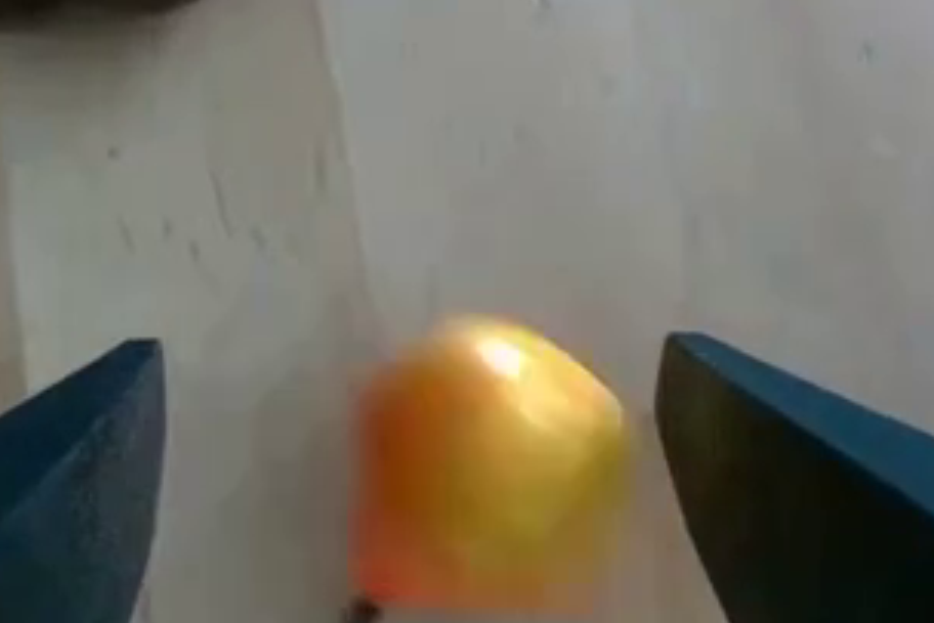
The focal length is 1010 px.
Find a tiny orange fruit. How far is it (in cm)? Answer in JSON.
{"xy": [493, 461], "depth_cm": 10.8}
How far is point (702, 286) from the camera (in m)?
0.130
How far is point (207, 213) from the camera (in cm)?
13.4
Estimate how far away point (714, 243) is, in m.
0.131
